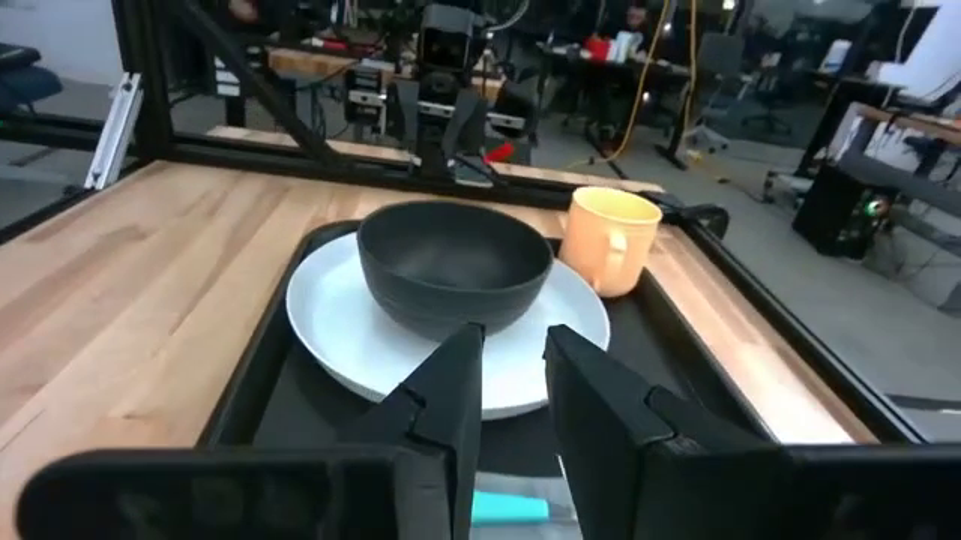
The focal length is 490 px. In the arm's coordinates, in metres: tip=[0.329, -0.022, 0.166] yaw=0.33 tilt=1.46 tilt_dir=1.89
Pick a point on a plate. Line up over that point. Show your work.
Plate: at (368, 351)
Going straight down, the gripper lands: below the image
Gap right in the image ≈ -0.074 m
Gap up in the image ≈ 0.203 m
Image right, in the arm's axes = (cos(yaw), sin(yaw)) = (cos(0.33), sin(0.33)) = (0.946, 0.324)
Image up, in the arm's axes = (-sin(yaw), cos(yaw)) = (-0.324, 0.946)
Move = gap right × image right + gap up × image up = -0.074 × (0.946, 0.324) + 0.203 × (-0.324, 0.946) = (-0.136, 0.168) m
Goal = tip + move = (0.329, -0.022) + (-0.136, 0.168) = (0.193, 0.146) m
Length of the move = √((-0.136)² + 0.168²) = 0.216 m
Lined up before moving (within 0.02 m)? 0.216 ≥ 0.02, so no
